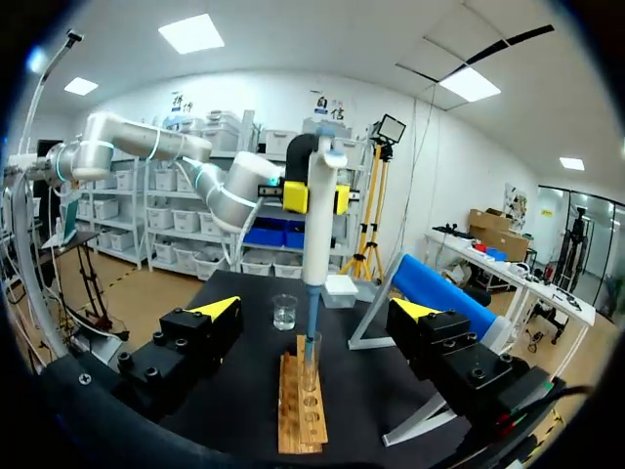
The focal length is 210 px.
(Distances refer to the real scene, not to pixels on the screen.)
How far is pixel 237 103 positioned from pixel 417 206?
272.8 centimetres

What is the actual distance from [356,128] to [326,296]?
224.5cm

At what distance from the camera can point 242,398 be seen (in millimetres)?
274

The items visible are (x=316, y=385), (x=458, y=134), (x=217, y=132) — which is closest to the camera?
(x=316, y=385)

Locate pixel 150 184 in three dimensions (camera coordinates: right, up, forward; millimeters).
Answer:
(-2053, 549, 1893)

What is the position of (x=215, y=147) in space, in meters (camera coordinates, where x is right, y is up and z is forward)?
(-0.986, 0.792, 1.718)

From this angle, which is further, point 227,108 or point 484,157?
point 484,157

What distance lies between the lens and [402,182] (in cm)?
247.9

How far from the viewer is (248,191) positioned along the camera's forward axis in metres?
0.389

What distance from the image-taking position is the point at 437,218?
2.660 metres

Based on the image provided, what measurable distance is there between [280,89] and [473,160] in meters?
3.107

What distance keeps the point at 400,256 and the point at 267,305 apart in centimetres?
43.7

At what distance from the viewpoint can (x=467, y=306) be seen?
213 millimetres

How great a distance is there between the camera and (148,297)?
143.2 centimetres

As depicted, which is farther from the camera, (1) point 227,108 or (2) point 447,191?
(2) point 447,191

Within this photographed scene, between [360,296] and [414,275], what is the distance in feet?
1.206

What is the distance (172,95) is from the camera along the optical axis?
1.909 m

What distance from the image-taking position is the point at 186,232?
1.871m

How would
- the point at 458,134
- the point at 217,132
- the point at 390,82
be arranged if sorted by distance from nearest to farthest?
1. the point at 217,132
2. the point at 390,82
3. the point at 458,134

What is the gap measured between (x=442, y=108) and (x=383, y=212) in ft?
6.362

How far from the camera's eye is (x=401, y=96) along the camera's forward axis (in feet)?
7.331

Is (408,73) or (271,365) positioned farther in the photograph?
(408,73)

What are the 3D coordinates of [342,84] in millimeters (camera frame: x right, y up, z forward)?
(323, 1835, 2149)
